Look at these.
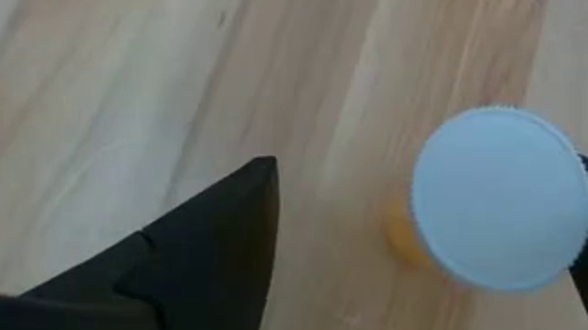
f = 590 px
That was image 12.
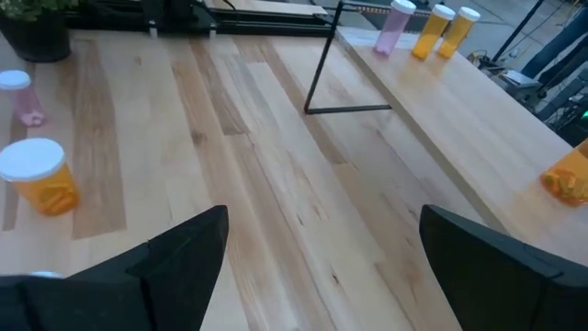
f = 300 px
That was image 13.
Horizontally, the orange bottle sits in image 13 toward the left.
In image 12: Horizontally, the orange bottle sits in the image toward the right.
